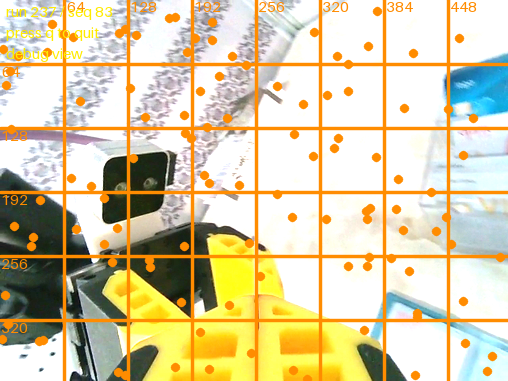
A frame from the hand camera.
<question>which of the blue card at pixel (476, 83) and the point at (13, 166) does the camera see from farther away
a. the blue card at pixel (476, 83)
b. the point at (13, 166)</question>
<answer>b.</answer>
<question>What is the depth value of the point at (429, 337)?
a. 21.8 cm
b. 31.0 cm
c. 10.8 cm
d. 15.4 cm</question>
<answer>a.</answer>
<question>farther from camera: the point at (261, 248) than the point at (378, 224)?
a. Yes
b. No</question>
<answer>b.</answer>
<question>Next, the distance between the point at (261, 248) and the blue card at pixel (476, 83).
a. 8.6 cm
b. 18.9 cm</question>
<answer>b.</answer>
